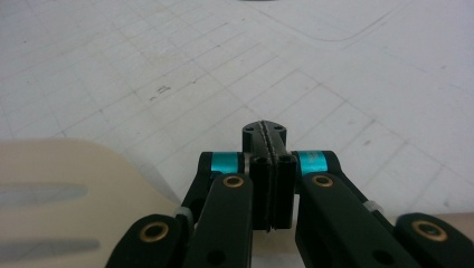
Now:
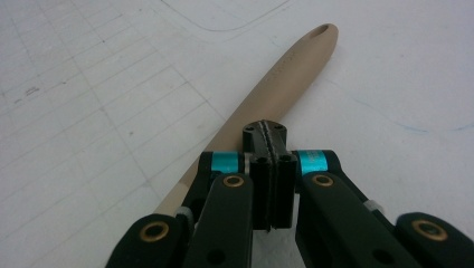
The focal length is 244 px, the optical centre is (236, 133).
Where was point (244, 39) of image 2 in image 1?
[357, 48]
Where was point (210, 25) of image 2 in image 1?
[319, 35]
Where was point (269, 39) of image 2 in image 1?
[381, 49]
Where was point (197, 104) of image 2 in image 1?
[338, 103]
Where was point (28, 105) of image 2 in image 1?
[165, 102]
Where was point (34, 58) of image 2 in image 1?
[152, 60]
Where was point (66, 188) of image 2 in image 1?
hidden
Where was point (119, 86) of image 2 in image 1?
[253, 86]
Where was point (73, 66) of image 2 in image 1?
[197, 67]
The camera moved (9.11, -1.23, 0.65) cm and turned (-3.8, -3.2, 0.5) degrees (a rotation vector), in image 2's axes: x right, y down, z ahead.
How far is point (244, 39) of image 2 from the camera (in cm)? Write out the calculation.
In image 1: (357, 48)
Lens distortion: small
Corrected for the turn = (357, 48) rotated by (3.8, 3.2, -0.5) degrees = (377, 25)
Disparity in x = 377 − 244 = 133 px
Pixels from centre = 377 − 236 = 141 px
Depth = (focal length × move right − pixels from centre × move ahead) / disparity = (244 × 9.11 − 141 × 0.65) / 133 = (2222.84 − 91.65) / 133 = 2131.19 / 133 = 16.0 cm
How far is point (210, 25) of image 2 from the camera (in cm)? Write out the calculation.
In image 1: (319, 35)
Lens distortion: small
Corrected for the turn = (319, 35) rotated by (3.8, 3.2, -0.5) degrees = (336, 12)
Disparity in x = 336 − 210 = 126 px
Pixels from centre = 336 − 236 = 100 px
Depth = (focal length × move right − pixels from centre × move ahead) / disparity = (244 × 9.11 − 100 × 0.65) / 126 = (2222.84 − 65) / 126 = 2157.84 / 126 = 17.1 cm
